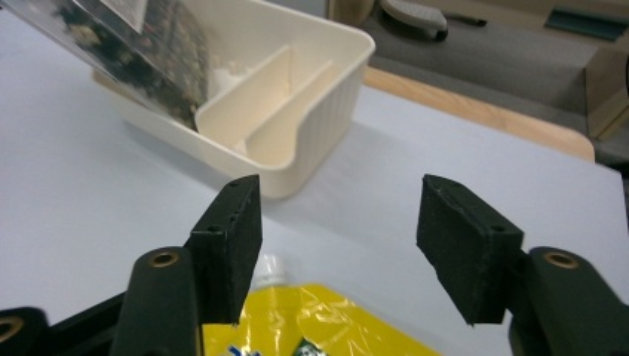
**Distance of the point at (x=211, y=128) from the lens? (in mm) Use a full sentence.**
The point at (x=211, y=128) appears at a camera distance of 264 mm.

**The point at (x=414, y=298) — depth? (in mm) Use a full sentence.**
The distance from the camera to the point at (x=414, y=298) is 221 mm.

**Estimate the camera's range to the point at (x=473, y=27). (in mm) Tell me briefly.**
The camera depth at the point at (x=473, y=27) is 1758 mm.

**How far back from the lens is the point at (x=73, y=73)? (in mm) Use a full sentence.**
In this image, the depth of the point at (x=73, y=73) is roughly 377 mm.

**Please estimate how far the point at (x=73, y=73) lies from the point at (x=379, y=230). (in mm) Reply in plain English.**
Straight-line distance, the point at (x=73, y=73) to the point at (x=379, y=230): 393 mm.

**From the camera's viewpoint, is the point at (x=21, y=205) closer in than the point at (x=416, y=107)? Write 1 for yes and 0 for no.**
1

